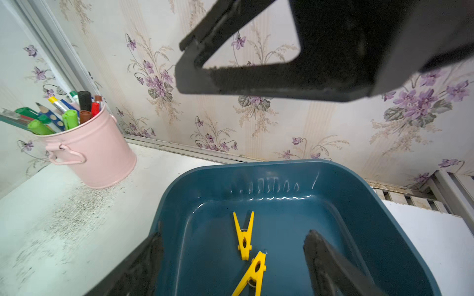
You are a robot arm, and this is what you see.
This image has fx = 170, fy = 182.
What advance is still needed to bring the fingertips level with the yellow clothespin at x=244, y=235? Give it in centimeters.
The yellow clothespin at x=244, y=235 is 7.6 centimeters ahead.
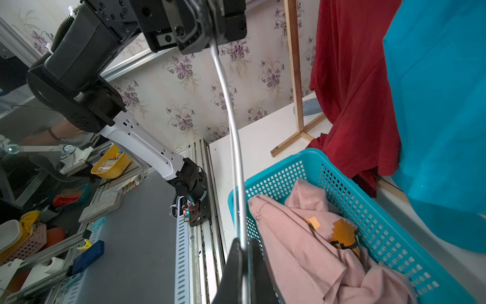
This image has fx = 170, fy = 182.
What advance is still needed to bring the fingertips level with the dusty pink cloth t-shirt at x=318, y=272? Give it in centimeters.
The dusty pink cloth t-shirt at x=318, y=272 is 11.1 centimeters ahead.
